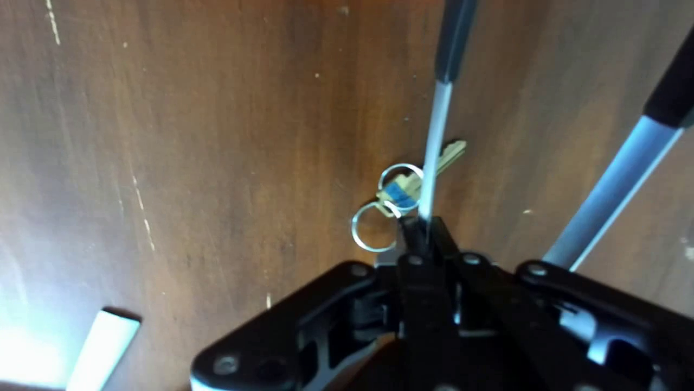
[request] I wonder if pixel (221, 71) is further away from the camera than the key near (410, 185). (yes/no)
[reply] No
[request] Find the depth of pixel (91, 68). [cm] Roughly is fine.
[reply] About 15 cm
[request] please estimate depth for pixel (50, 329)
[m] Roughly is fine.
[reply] About 0.20 m
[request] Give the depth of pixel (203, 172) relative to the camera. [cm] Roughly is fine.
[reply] About 17 cm
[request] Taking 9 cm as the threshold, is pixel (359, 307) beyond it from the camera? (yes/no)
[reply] Yes
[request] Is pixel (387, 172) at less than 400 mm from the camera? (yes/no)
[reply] Yes
